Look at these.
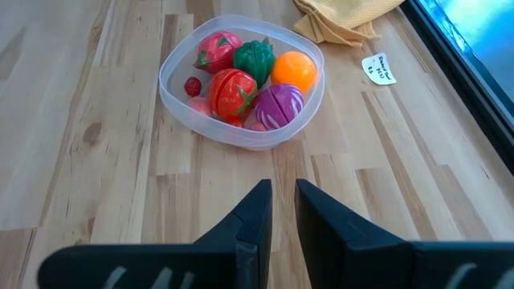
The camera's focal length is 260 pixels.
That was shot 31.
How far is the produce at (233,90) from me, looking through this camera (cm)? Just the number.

27.1

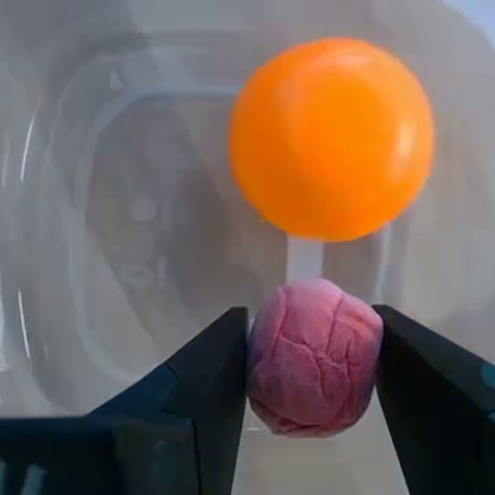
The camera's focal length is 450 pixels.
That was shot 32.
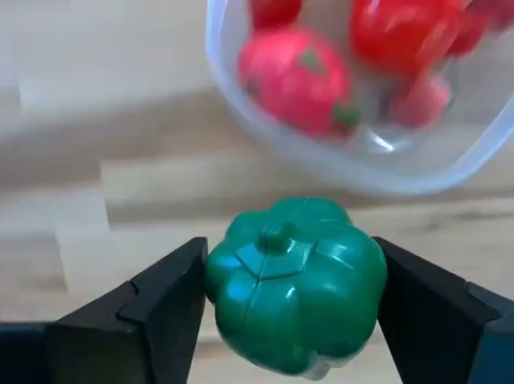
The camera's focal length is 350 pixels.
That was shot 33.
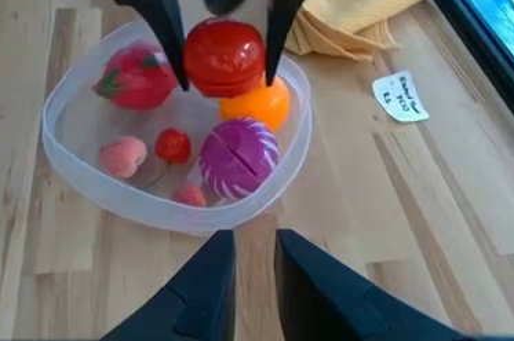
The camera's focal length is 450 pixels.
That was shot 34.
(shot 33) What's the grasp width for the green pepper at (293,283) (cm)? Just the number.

4.3

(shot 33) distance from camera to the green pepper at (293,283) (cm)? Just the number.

8.0

